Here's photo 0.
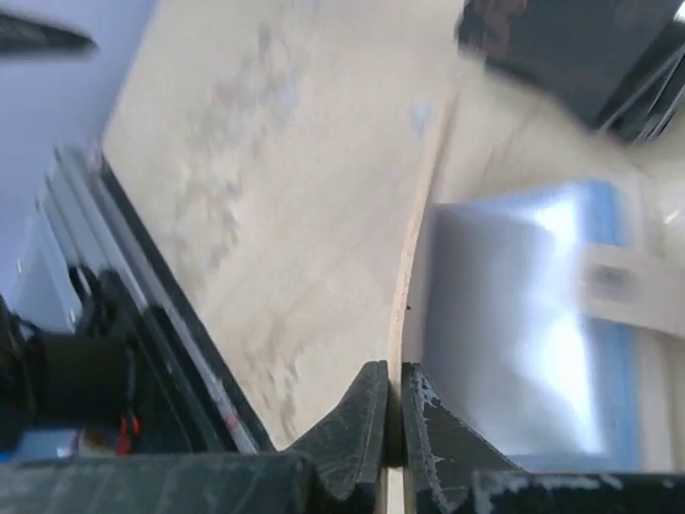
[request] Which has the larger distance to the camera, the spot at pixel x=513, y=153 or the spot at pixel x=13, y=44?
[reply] The spot at pixel x=513, y=153
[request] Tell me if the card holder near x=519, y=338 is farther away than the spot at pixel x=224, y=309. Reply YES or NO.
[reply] NO
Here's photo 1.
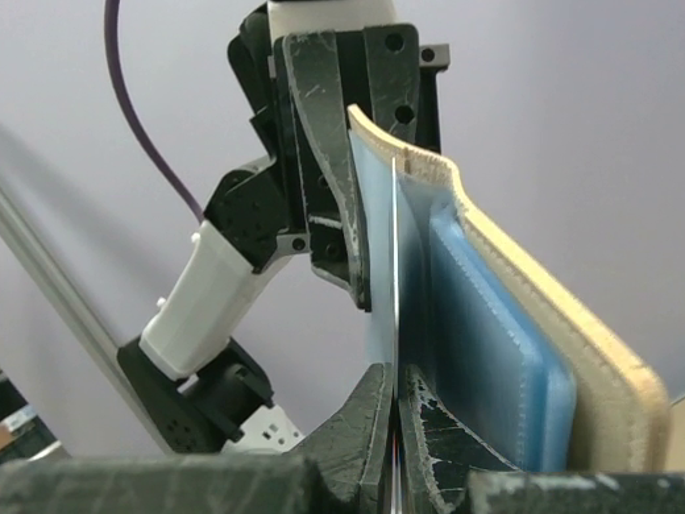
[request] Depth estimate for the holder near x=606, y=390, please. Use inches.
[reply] 2.8 inches
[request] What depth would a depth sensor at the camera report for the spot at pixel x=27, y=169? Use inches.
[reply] 31.3 inches
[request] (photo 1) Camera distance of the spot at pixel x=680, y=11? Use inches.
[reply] 27.6 inches
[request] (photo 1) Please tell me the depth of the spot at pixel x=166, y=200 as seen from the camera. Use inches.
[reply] 30.9 inches
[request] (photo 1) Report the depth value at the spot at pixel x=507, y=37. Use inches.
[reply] 28.5 inches
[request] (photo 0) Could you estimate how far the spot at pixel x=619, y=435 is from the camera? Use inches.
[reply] 6.4 inches
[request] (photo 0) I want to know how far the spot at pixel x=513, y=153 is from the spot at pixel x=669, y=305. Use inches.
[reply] 3.6 inches
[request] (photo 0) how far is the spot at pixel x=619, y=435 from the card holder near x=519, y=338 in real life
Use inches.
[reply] 1.7 inches
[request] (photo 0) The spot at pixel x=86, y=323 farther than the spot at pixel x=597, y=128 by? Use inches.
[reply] 11.2 inches
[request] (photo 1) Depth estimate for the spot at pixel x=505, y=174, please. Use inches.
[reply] 29.3 inches
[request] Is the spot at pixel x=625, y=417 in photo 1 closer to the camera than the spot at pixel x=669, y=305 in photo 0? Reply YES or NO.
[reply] YES
